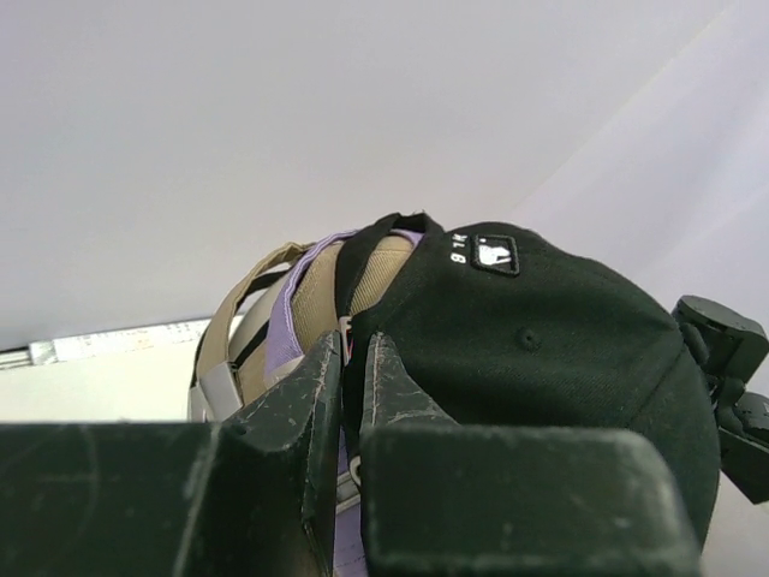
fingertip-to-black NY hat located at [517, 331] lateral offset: 2 in right
